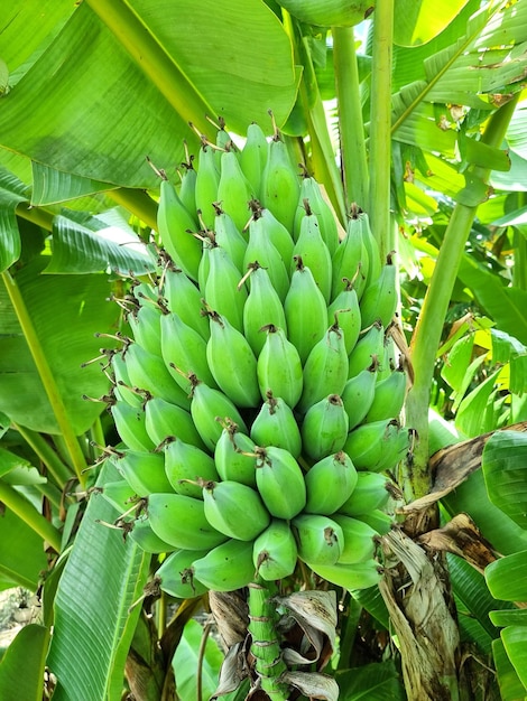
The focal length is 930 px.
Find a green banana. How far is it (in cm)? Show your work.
Position in the image: (305, 310)
Edge pixels: (301, 256), (305, 361)
Span in pixels = √((305 - 301)² + (361 - 256)²) = 105 px
True span ≈ 11.4 cm
Depth = focal length · true span / span in pixels = 930 · 11.4 / 105 = 101.0 cm
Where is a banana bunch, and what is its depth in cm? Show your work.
Position in the image: (258, 380)
Edge pixels: (255, 124), (258, 575)
Span in pixels = √((258 - 255)² + (575 - 124)²) = 451 px
True span ≈ 49.2 cm
Depth = focal length · true span / span in pixels = 930 · 49.2 / 451 = 101.5 cm
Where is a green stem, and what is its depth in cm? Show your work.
Position in the image: (437, 318)
Edge pixels: (407, 499), (511, 100)
Span in pixels = √((511 - 407)² + (499 - 100)²) = 412 px
True span ≈ 63.3 cm
Depth = focal length · true span / span in pixels = 930 · 63.3 / 412 = 142.9 cm
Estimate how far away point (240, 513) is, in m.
0.937
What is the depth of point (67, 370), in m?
1.808
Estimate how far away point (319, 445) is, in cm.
98.6
